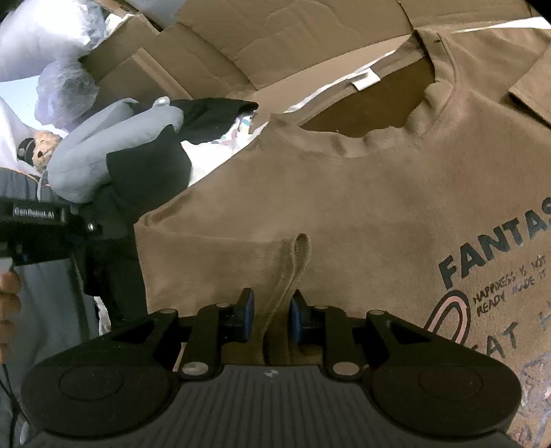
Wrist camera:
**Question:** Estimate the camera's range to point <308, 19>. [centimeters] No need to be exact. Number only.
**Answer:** 26

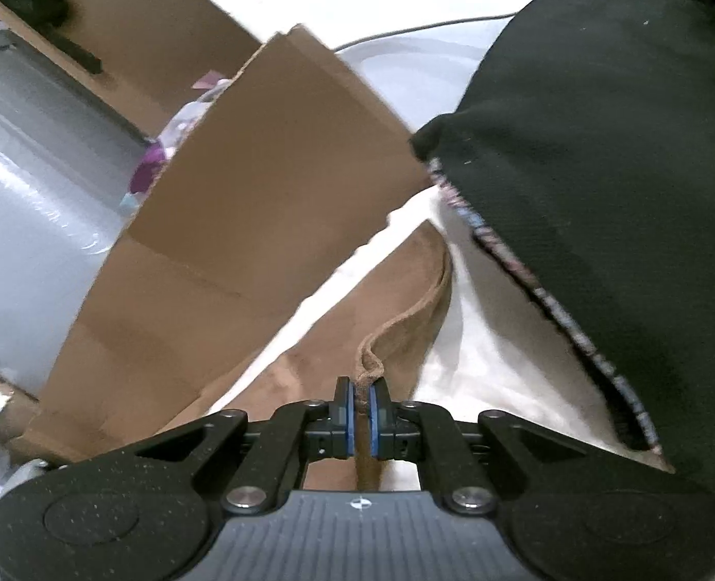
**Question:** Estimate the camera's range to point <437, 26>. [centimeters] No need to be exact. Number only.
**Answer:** 26

